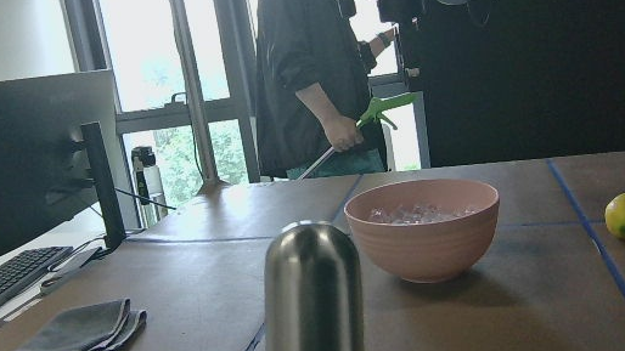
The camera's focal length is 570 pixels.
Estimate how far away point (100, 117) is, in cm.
140.5
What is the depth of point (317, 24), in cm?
175.5
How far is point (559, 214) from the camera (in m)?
0.87
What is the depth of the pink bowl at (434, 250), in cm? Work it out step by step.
True size ≈ 17.0 cm
Edge pixels: (352, 230), (494, 230)
Size in pixels = 494 - 352 = 142 px
Distance = focal length × true size / size in pixels = 570 × 17.0 / 142 = 68.2 cm
